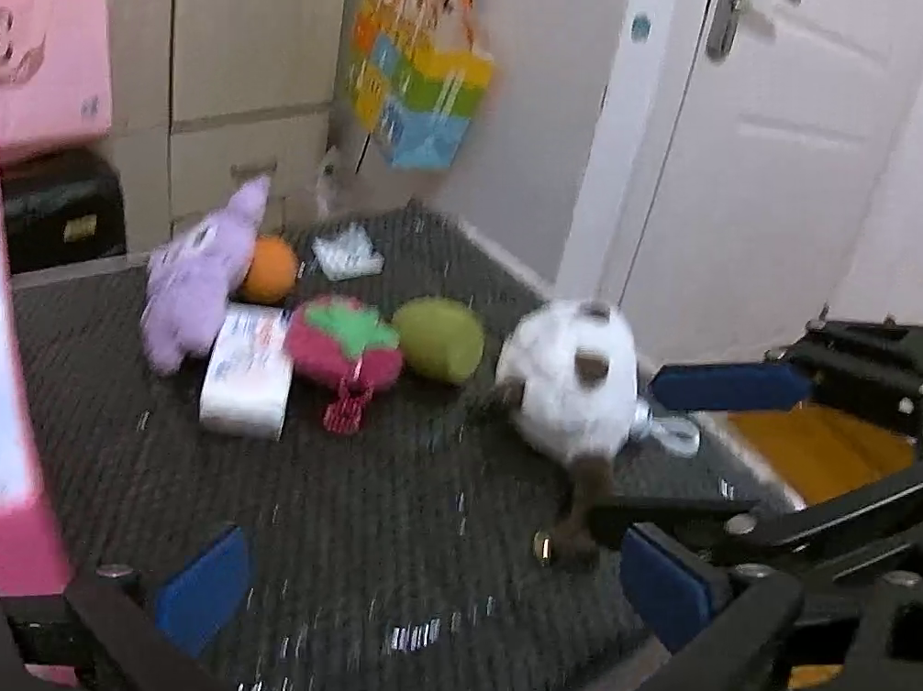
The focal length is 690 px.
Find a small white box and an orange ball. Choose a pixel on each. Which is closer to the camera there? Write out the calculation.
Small white box: at (248, 376), depth ≈ 33.5 cm
Orange ball: at (273, 260), depth ≈ 40.7 cm
Depths: 33.5 < 40.7
Closer: small white box
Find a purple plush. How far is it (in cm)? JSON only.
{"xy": [197, 272], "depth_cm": 36.1}
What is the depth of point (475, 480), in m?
0.332
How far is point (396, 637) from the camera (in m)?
0.253
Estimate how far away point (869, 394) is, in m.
0.193
